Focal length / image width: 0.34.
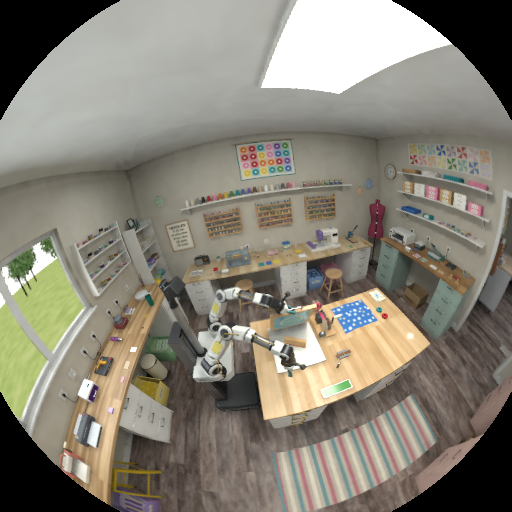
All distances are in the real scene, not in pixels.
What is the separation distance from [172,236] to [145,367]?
2.11 meters

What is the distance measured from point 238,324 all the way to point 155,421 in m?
1.87

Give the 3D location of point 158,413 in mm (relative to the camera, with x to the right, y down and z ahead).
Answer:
(-980, 1583, 1039)

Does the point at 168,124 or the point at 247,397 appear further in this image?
the point at 247,397

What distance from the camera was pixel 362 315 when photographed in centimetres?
125.1

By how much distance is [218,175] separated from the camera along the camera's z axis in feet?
8.10

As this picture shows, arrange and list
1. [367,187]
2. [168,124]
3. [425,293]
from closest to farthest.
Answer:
[168,124], [425,293], [367,187]

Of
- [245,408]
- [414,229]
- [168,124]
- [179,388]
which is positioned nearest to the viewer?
[168,124]

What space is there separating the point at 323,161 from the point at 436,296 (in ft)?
9.00

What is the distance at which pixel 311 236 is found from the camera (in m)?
3.10

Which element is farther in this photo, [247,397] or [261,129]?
[261,129]

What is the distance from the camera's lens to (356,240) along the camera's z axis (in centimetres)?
280.7

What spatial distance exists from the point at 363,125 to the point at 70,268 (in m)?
4.02

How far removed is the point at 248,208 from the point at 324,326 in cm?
214.5

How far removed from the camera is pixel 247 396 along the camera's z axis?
1328 millimetres

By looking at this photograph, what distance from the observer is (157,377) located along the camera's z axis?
1.63 meters

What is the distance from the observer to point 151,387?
1398mm

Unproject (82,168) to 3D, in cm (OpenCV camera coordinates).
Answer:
(-195.2, -98.5, 107.5)

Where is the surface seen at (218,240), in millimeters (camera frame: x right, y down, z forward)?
(-640, -265, 2924)

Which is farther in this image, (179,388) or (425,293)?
(425,293)

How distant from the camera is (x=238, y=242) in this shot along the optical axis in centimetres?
298.3

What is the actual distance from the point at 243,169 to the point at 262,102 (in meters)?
1.38

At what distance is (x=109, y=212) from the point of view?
5.779 ft
